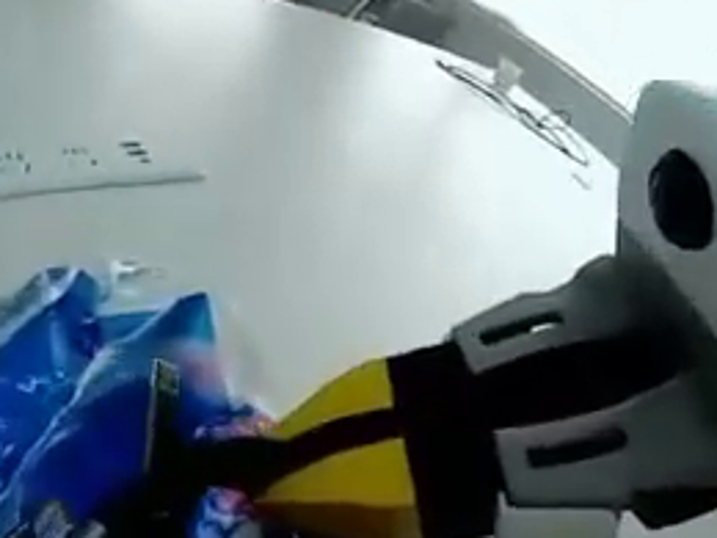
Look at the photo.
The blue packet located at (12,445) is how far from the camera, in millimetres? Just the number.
131
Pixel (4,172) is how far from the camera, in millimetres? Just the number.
273
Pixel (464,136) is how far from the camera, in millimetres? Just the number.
801
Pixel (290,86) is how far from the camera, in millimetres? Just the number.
597
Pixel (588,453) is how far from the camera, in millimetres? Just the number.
129
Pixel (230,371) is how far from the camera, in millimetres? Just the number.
244
